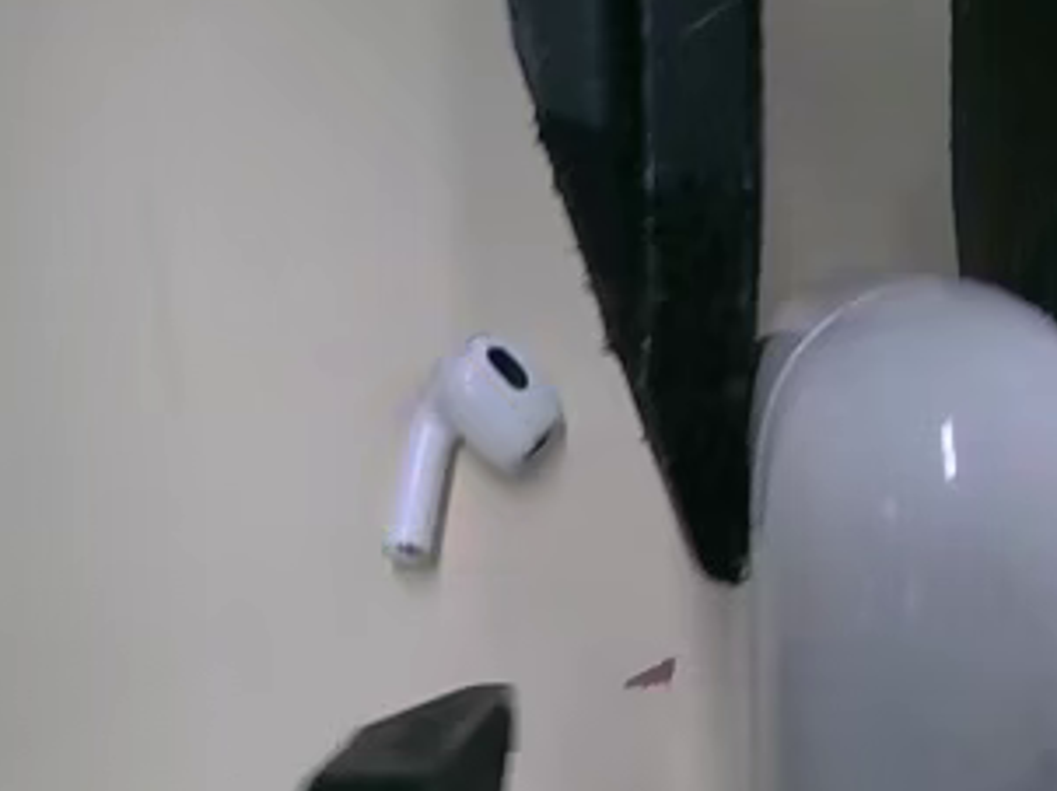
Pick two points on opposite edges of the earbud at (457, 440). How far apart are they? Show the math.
Physical span ≈ 2.3 cm
Opposite edges: (396, 499), (530, 370)
Apparent span = √((530 − 396)² + (499 − 370)²) = 186 px
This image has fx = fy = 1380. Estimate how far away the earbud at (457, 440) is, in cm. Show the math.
Depth = focal length × physical span / apparent span = 1380 × 2.3 / 186 = 17.1 cm
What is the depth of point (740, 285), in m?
0.090
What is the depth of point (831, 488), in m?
0.084
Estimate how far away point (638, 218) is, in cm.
8.8
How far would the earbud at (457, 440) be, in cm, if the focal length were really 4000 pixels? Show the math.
Depth = focal length × physical span / apparent span = 4000 × 2.3 / 186 = 49.5 cm
